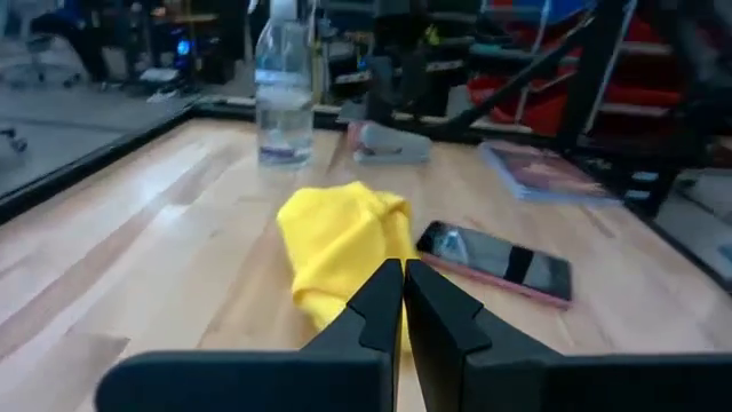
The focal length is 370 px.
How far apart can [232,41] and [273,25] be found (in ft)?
13.696

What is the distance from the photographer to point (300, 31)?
0.493 metres

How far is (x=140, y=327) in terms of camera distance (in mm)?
283

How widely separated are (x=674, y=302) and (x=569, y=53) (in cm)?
52.5

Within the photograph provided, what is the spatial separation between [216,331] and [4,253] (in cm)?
23.8

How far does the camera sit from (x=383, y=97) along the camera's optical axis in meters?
0.494

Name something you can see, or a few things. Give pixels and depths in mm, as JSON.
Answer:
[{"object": "cloth", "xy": [345, 246], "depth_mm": 328}]

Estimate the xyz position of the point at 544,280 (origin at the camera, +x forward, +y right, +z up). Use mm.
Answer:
(370, 176, -70)

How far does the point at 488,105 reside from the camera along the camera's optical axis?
2.502ft

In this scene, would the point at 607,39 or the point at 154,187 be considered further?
the point at 607,39

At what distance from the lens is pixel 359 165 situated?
61.6cm

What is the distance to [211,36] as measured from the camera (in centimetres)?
399.6

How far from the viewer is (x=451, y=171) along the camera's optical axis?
63.3cm

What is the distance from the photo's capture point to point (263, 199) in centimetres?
48.4

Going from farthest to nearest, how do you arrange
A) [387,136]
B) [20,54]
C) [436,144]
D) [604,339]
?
[20,54]
[436,144]
[387,136]
[604,339]

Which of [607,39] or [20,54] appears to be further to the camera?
[20,54]

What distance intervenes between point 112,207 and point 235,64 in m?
4.272

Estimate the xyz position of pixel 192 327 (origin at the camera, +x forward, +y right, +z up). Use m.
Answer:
(0.288, -0.138, -0.092)
